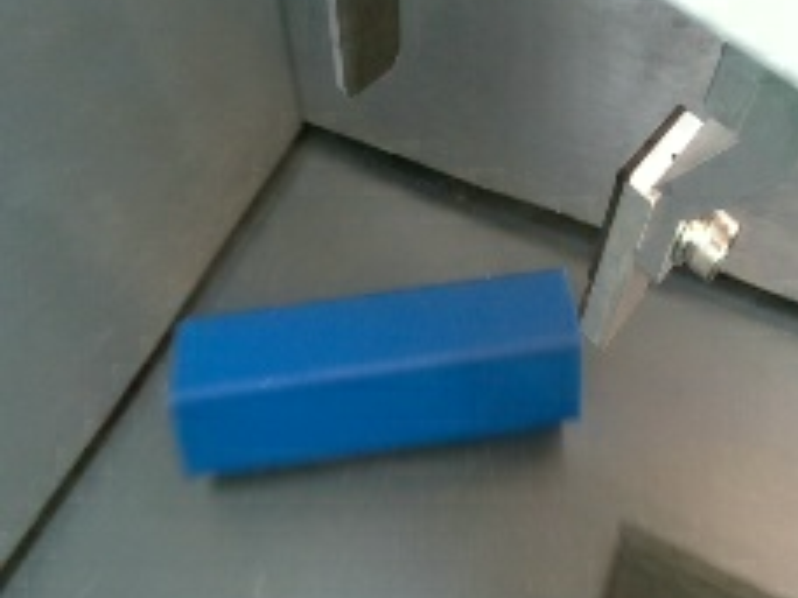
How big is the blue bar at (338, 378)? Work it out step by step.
Actual size ~ 14.6 cm
Edge pixels: (174, 402), (580, 345)
Size in the image = sqrt((580 - 174)**2 + (402 - 345)**2) = 410 px
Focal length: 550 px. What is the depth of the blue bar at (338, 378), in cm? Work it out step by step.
Distance from the camera = focal length * actual size / size in the image = 550 * 14.6 / 410 = 19.6 cm
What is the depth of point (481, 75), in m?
0.29
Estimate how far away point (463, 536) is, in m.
0.21
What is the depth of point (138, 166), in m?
0.25
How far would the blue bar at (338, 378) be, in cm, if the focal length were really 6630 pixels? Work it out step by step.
Distance from the camera = focal length * actual size / size in the image = 6630 * 14.6 / 410 = 236.1 cm
